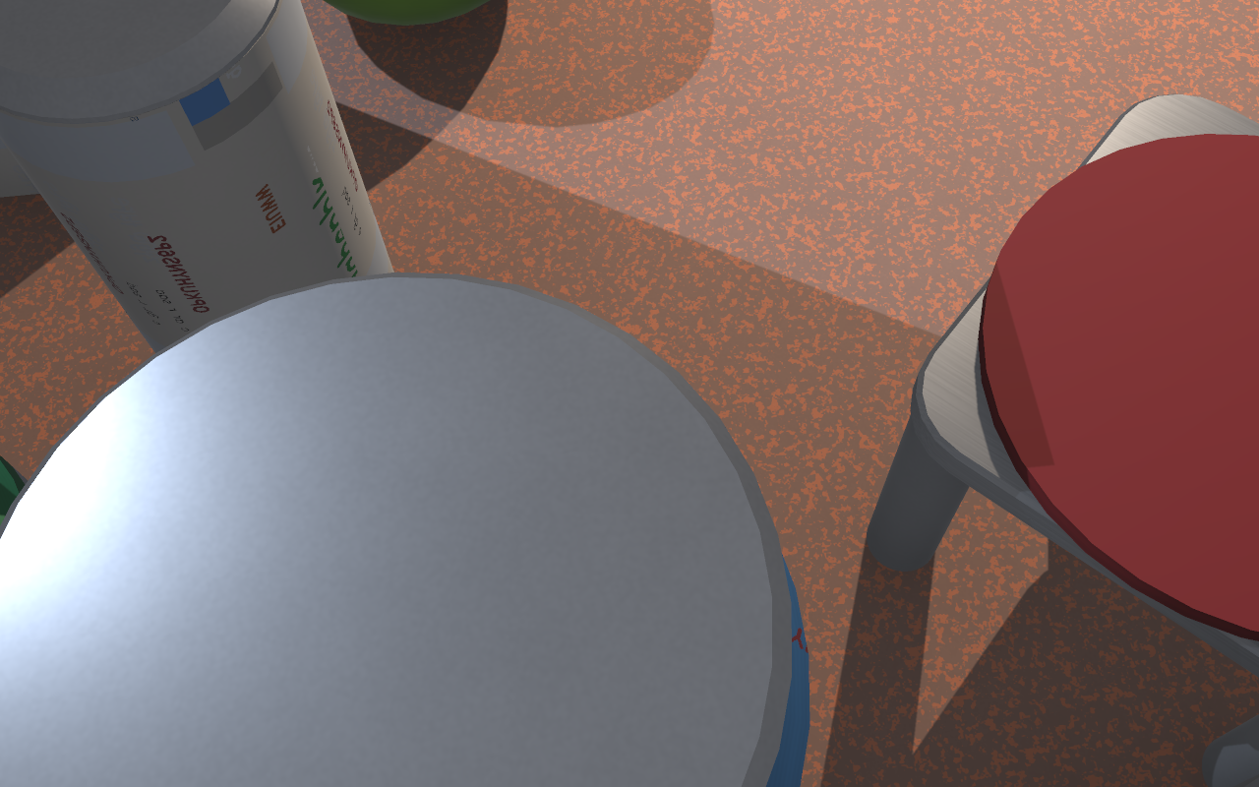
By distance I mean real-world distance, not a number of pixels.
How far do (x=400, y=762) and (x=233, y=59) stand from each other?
11.6cm

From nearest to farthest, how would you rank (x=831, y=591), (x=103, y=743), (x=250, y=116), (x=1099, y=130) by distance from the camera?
(x=103, y=743)
(x=250, y=116)
(x=831, y=591)
(x=1099, y=130)

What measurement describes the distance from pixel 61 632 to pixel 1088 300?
0.182 m

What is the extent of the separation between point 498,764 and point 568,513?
25mm

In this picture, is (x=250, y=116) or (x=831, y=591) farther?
(x=831, y=591)

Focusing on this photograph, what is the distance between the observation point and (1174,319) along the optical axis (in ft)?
0.739

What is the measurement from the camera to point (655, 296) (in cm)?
31.5

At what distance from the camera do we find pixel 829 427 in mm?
296

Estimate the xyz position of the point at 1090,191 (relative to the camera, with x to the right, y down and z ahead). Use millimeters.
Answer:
(89, -39, 240)

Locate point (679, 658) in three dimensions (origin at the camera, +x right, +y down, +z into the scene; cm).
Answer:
(0.5, 2.5, 11.5)

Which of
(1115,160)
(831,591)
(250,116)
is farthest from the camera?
(831,591)

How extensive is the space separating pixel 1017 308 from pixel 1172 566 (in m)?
0.053

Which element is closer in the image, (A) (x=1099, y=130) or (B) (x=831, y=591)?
(B) (x=831, y=591)

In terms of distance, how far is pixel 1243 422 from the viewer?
0.215 m

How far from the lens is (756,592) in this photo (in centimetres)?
11.8

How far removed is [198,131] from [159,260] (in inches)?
1.25

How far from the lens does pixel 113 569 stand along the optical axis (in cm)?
12.0

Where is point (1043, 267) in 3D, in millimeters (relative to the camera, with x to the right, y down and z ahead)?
(78, -24, 232)

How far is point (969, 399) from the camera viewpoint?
22.3 centimetres

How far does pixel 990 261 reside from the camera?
31.8 cm

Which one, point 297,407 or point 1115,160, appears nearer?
point 297,407

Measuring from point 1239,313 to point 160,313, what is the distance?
198 mm

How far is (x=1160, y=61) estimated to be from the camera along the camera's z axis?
348mm
